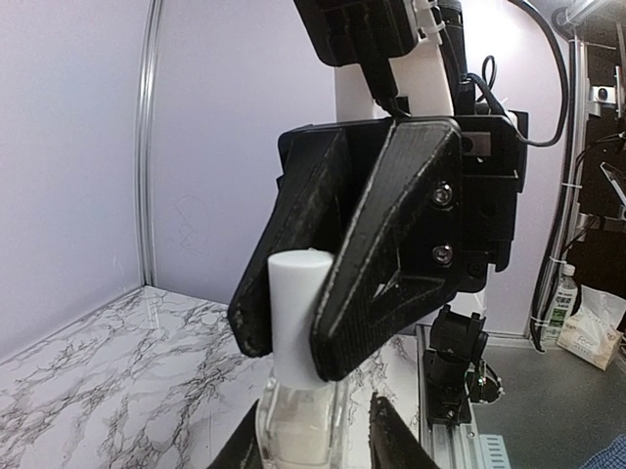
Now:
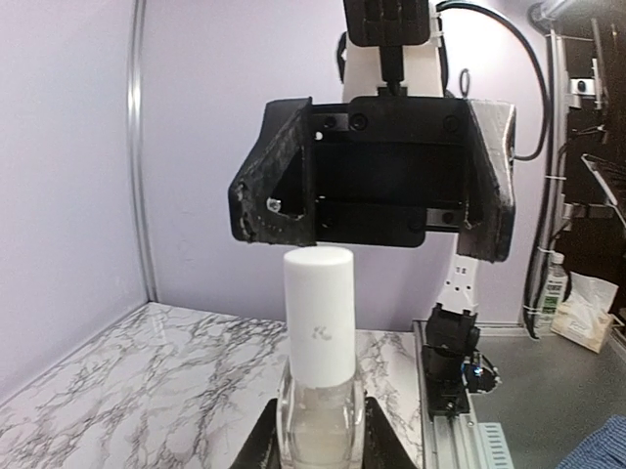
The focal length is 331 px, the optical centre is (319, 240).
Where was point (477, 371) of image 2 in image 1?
[481, 381]
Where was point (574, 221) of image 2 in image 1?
[588, 232]
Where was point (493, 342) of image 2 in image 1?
[498, 352]
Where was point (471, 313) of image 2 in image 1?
[481, 316]
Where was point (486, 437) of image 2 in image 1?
[487, 449]
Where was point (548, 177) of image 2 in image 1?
[564, 184]
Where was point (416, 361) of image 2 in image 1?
[417, 365]
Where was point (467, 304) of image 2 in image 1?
[477, 307]
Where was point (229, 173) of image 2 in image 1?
[237, 158]
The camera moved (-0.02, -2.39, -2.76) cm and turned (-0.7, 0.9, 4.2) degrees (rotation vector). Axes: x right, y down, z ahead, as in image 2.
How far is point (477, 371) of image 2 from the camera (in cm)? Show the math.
Same point in image 1: (481, 381)
Lens distortion: too large to triangulate
Depth ≈ 54.0 cm
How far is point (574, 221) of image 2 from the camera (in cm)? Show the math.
Same point in image 1: (588, 232)
Lens distortion: too large to triangulate
Depth ≈ 59.1 cm
